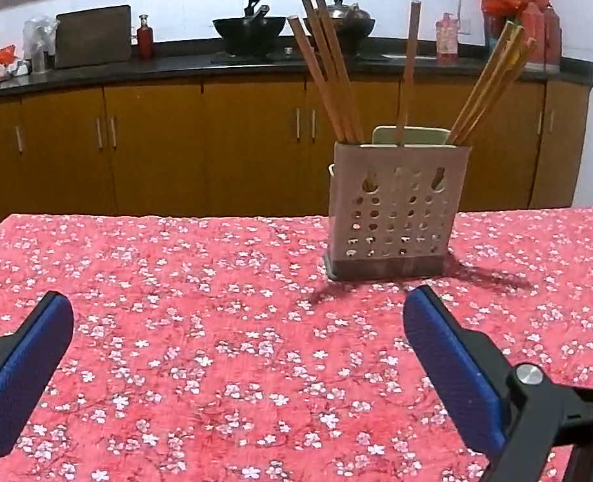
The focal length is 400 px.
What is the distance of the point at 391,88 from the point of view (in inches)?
55.93

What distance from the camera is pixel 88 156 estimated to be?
4.488ft

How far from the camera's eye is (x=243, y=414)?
0.255 metres

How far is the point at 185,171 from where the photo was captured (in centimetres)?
146.0

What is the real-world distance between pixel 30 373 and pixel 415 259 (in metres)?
0.376

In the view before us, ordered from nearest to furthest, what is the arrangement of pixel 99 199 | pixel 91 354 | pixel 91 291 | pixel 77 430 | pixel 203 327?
1. pixel 77 430
2. pixel 91 354
3. pixel 203 327
4. pixel 91 291
5. pixel 99 199

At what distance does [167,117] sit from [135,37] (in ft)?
2.279

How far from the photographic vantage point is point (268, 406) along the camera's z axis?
0.264 m

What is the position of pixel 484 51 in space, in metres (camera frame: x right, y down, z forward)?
(1.116, -1.012, 1.909)

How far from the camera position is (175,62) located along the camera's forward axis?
1.461 metres

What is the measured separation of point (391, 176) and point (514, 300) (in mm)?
188

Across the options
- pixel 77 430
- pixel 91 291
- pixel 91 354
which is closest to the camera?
pixel 77 430

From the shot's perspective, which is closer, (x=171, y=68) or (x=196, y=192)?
(x=171, y=68)

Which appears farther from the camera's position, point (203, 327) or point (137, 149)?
point (137, 149)

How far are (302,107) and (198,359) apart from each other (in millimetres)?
1257

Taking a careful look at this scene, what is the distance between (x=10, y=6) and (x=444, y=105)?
7.339 ft

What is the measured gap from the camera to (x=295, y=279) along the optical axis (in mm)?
406

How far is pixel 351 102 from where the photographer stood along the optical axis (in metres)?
0.308

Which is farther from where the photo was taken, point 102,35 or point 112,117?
point 102,35

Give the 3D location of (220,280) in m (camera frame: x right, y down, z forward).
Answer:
(-0.076, 0.041, 0.398)

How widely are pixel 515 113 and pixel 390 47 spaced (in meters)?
0.739

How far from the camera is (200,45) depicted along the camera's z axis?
1.727 metres

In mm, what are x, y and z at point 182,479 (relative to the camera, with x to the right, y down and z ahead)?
(-61, 148, 203)
